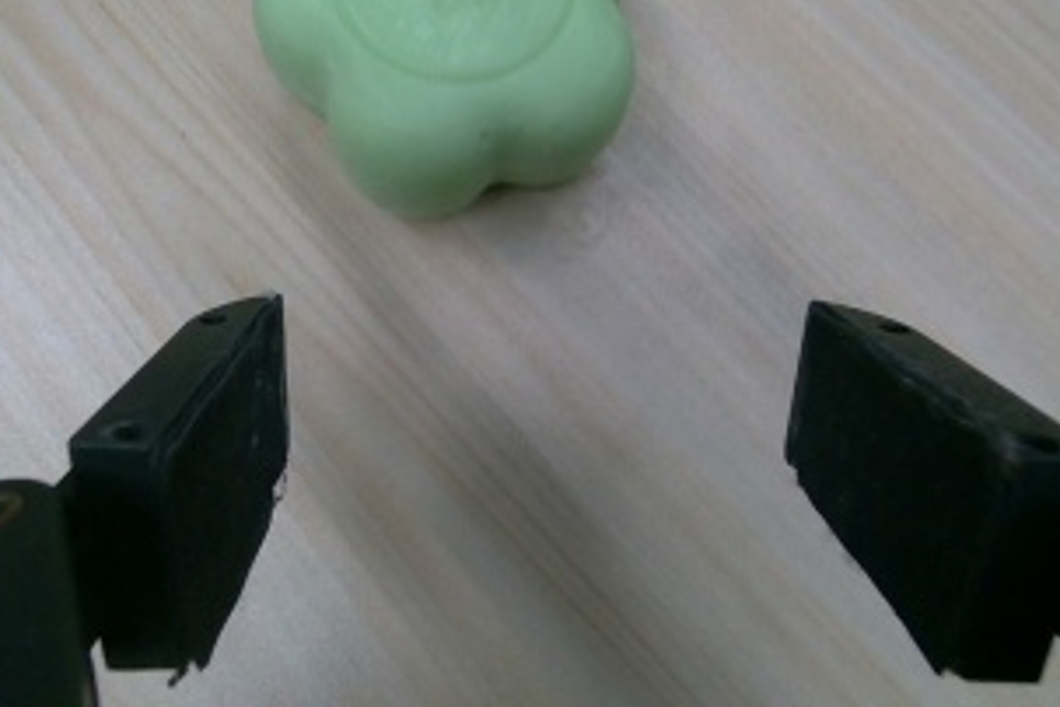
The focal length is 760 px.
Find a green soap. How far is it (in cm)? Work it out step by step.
Pixel: (442, 22)
Edge pixels: (264, 42), (631, 42)
Apparent size = 631 − 264 = 367 px
Actual size ≈ 5.8 cm
Distance from the camera = focal length × actual size ÷ apparent size = 760 × 5.8 ÷ 367 = 12.0 cm
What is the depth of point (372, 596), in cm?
13.3
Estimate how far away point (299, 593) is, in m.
0.132
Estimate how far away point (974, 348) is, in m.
0.146
